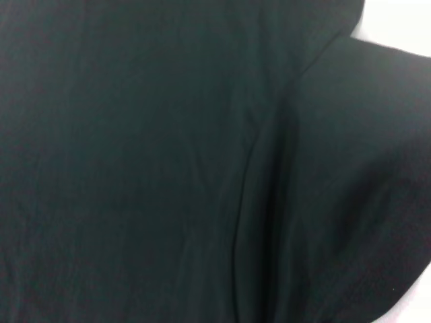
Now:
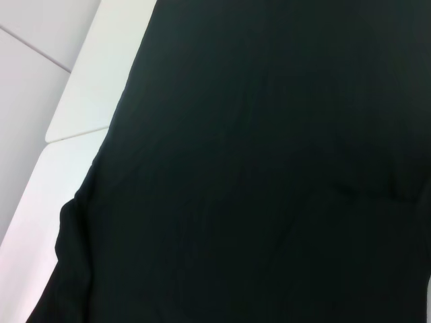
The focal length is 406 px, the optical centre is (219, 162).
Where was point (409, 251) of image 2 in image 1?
[274, 91]
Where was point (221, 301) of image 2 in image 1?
[86, 183]
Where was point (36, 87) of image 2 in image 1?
out of view
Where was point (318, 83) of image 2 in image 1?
out of view
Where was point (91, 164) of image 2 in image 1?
out of view
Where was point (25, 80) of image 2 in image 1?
out of view
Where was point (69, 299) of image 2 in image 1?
out of view
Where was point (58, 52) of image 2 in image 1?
out of view
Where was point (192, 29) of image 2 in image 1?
out of view
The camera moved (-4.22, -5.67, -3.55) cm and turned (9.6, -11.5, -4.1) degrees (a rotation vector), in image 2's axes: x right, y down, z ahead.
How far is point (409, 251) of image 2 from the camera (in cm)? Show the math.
Same point in image 1: (274, 91)
Lens distortion: small
Without the rotation = (274, 91) rotated by (-9.6, 11.5, 4.1) degrees = (362, 165)
Shift in y = 165 - 251 = -86 px
Pixels from centre = 165 - 162 = 3 px
Depth = (focal length * move down - pixels from centre * move ahead) / shift = (406 * (-5.67) - 3 * (-3.55)) / (-86) = (-2302.02 - (-10.65)) / (-86) = -2291.37 / (-86) = 26.6 cm
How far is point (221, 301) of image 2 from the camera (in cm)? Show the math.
Same point in image 1: (86, 183)
Lens distortion: small
Without the rotation = (86, 183) rotated by (-9.6, 11.5, 4.1) degrees = (167, 244)
Shift in y = 244 - 301 = -57 px
Pixels from centre = 244 - 162 = 82 px
Depth = (focal length * move down - pixels from centre * move ahead) / shift = (406 * (-5.67) - 82 * (-3.55)) / (-57) = (-2302.02 - (-291.1)) / (-57) = -2010.92 / (-57) = 35.3 cm
